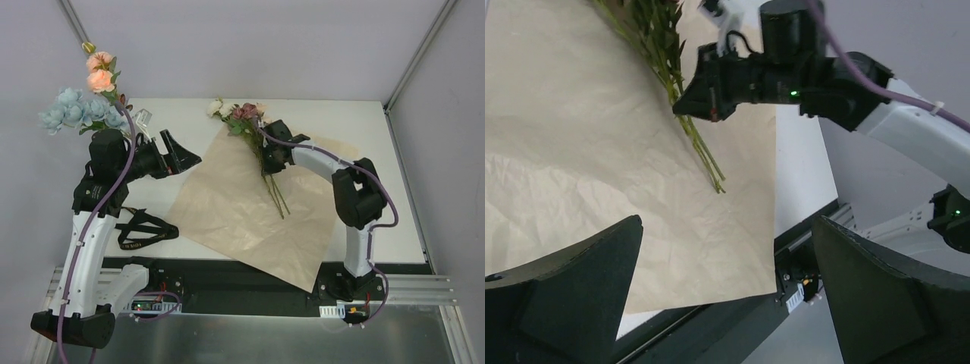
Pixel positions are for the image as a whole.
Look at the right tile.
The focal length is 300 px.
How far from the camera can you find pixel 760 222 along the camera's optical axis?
2.036 ft

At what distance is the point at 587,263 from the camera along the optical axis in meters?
0.09

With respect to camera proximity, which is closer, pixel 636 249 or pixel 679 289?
pixel 636 249

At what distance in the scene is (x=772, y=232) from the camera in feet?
2.11

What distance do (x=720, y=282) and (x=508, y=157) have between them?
361 mm

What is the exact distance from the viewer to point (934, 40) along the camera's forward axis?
0.67 m

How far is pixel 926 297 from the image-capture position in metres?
0.06

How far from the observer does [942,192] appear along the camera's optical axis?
1.393 feet

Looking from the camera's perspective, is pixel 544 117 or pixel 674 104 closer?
pixel 544 117

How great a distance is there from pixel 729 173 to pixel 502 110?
36.1 centimetres

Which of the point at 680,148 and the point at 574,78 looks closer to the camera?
the point at 574,78

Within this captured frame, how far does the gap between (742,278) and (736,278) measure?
14 mm

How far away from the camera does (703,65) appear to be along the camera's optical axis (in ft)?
1.27

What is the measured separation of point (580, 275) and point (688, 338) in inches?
17.26

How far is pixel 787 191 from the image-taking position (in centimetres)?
70.5

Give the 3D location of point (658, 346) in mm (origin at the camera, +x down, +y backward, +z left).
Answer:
(236, -435, 104)

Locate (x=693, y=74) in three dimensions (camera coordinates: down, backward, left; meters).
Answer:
(-0.208, -0.547, 0.067)

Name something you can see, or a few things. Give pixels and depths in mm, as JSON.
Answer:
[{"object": "stems", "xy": [704, 155], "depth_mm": 535}, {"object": "paper", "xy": [599, 174], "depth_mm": 405}]
